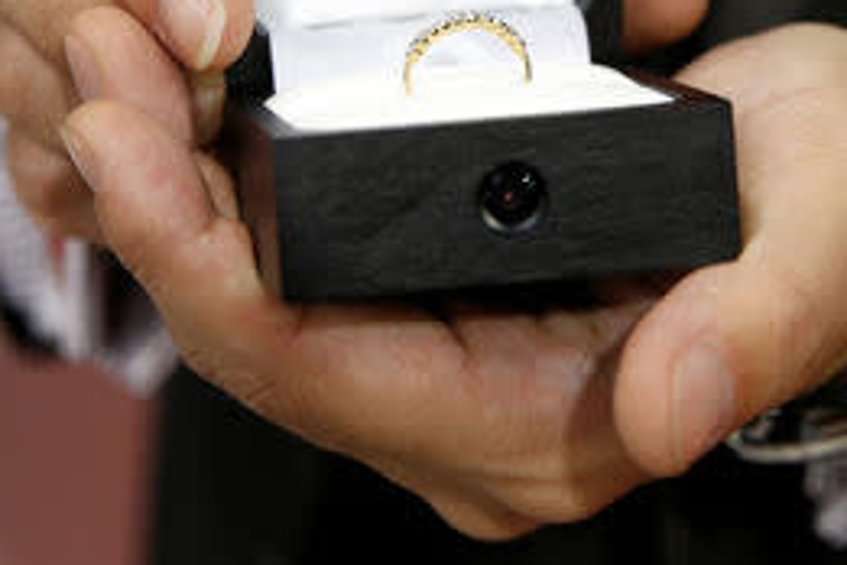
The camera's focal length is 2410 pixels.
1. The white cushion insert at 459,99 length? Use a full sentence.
Measured end to end, the white cushion insert at 459,99 is approximately 0.059 metres.
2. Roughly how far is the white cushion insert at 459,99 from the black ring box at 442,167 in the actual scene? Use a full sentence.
The estimated distance from the black ring box at 442,167 to the white cushion insert at 459,99 is 0.040 metres.
